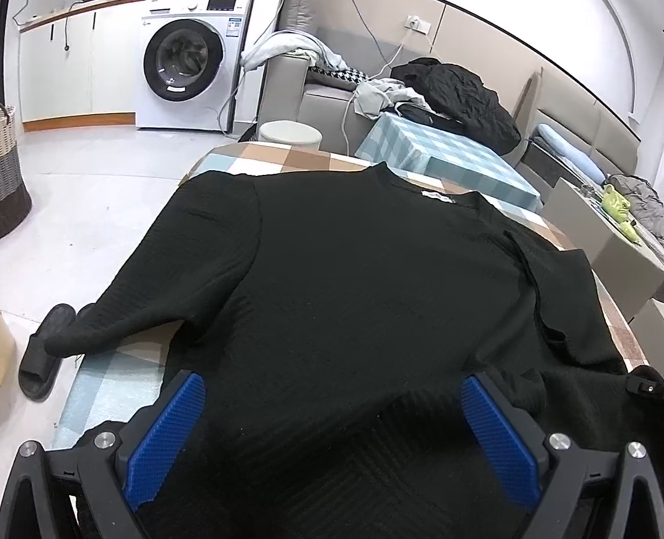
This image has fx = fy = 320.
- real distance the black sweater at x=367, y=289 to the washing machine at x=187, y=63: 212.4 cm.
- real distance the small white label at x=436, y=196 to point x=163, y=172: 142.6 cm.
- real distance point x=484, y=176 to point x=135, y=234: 136.1 cm.
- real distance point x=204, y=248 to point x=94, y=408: 17.5 cm.
